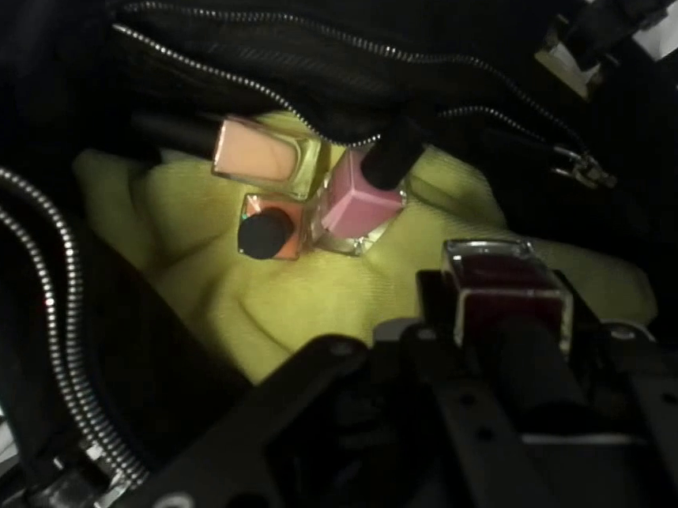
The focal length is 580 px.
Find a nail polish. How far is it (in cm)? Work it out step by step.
Location: (261, 157)
Edge pixels: (132, 119), (316, 172)
Span in the image = √((316 − 132)² + (172 − 119)²) = 191 px
Real span ≈ 8.1 cm
Depth = focal length × real span / span in the image = 580 × 8.1 / 191 = 24.6 cm
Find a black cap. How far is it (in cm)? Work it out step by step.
Location: (269, 226)
Edge pixels: (243, 253), (284, 212)
Span in the image = √((284 − 243)² + (253 − 212)²) = 58 px
Real span ≈ 2.3 cm
Depth = focal length × real span / span in the image = 580 × 2.3 / 58 = 23.0 cm
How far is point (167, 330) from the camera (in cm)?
21.3
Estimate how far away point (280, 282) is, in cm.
27.0
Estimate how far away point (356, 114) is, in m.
0.23
